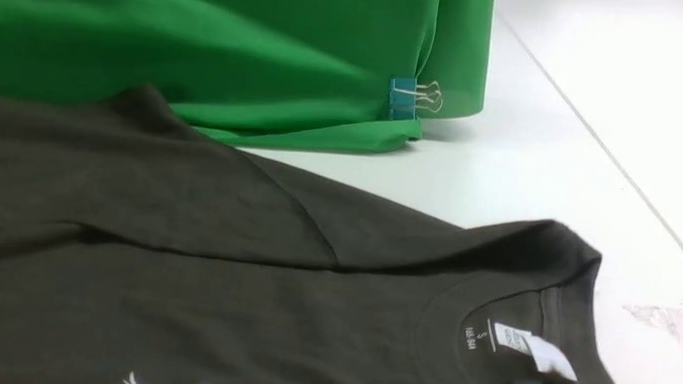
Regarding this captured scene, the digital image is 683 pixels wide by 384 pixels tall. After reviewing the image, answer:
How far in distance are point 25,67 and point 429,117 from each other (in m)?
0.31

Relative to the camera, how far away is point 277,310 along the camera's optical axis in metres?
0.48

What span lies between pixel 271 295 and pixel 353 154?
21.8cm

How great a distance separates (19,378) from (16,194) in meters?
0.17

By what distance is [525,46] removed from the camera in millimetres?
1042

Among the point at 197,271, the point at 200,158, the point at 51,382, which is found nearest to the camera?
the point at 51,382

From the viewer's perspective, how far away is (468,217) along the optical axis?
0.61m

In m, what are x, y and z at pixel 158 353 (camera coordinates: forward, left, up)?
(0.428, 0.087, -0.077)

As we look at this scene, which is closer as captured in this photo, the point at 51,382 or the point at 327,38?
the point at 51,382

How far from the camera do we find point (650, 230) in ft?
2.05

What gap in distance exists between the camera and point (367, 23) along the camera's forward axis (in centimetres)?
67.1

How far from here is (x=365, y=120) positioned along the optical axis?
699 millimetres

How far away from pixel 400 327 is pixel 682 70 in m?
0.68

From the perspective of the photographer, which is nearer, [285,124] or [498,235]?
[498,235]

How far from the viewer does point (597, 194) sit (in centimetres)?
67.0

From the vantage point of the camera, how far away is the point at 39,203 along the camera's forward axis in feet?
1.77

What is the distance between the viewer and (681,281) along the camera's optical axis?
0.56 metres

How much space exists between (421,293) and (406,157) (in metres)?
0.20

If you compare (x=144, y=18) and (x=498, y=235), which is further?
(x=144, y=18)

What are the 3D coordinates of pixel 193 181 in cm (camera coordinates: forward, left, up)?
(59.7, 9.8, 0.7)

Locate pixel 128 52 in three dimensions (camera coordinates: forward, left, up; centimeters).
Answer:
(66.0, 15.5, 10.2)

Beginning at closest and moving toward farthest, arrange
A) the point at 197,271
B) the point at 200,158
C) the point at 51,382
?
the point at 51,382 < the point at 197,271 < the point at 200,158

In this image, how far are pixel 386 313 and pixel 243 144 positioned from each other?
23.3cm
